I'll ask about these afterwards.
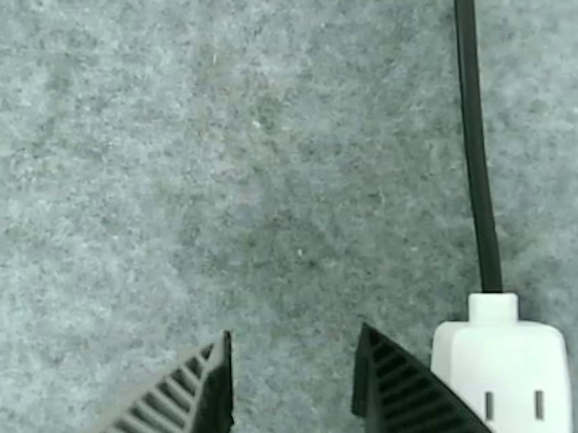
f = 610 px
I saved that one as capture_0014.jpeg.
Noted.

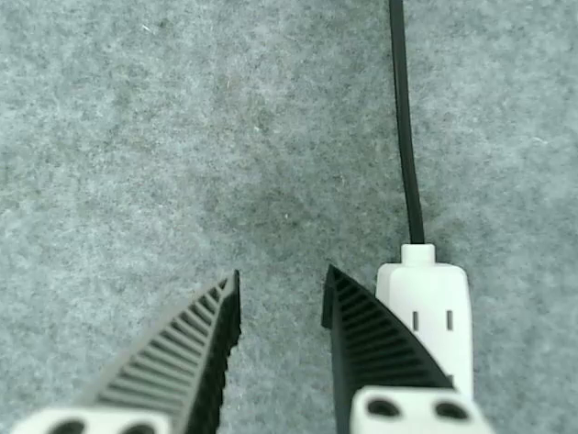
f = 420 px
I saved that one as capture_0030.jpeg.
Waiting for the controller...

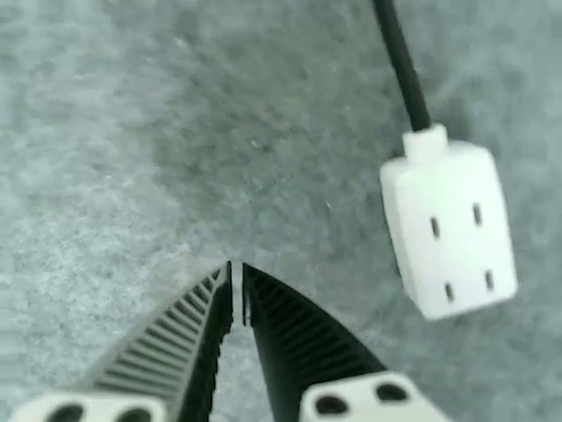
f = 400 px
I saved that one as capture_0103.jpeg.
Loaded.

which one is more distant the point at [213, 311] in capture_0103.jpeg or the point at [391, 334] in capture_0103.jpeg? the point at [391, 334] in capture_0103.jpeg
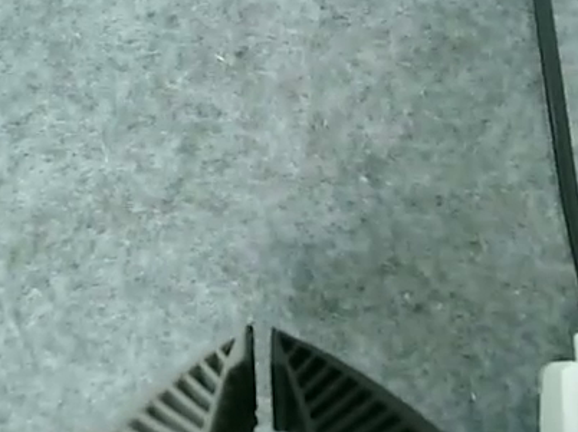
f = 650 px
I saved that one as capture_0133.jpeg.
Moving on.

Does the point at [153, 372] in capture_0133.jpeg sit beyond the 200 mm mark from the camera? no
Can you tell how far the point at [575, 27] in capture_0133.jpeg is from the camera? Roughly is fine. 171 mm
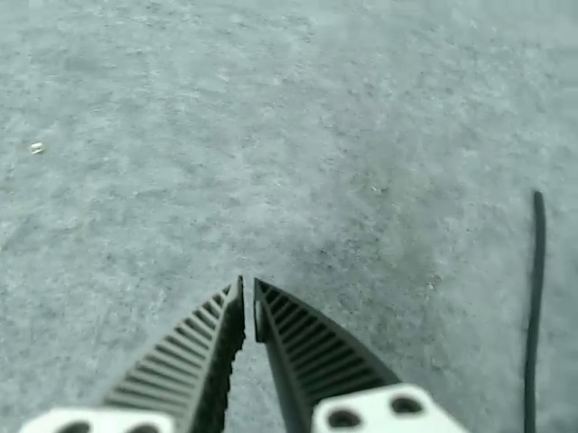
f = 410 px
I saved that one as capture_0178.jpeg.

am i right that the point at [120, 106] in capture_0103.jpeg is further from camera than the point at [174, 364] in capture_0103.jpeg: yes
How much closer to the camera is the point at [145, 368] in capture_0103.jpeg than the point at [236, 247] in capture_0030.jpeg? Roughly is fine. 83 mm
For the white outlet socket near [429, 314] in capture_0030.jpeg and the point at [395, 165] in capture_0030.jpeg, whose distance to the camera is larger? the point at [395, 165] in capture_0030.jpeg
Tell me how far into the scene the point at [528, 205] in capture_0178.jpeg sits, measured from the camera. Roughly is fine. 195 mm
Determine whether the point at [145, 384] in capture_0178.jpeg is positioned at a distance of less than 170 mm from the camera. yes
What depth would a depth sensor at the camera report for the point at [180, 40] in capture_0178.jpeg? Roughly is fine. 189 mm
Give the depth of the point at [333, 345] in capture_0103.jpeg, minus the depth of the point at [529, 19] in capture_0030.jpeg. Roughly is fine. -69 mm
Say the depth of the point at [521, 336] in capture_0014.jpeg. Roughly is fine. 139 mm
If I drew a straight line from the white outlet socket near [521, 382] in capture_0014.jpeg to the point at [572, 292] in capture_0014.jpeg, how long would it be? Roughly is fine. 40 mm
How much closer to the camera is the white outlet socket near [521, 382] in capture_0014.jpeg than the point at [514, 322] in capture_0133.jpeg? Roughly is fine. 27 mm
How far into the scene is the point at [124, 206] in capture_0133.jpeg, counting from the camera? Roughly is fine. 171 mm
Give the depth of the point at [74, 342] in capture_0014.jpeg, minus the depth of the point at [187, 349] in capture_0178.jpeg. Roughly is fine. 69 mm
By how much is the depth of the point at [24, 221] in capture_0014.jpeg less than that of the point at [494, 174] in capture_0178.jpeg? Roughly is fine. 32 mm
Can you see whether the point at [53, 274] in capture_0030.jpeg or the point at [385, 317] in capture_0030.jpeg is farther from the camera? the point at [53, 274] in capture_0030.jpeg
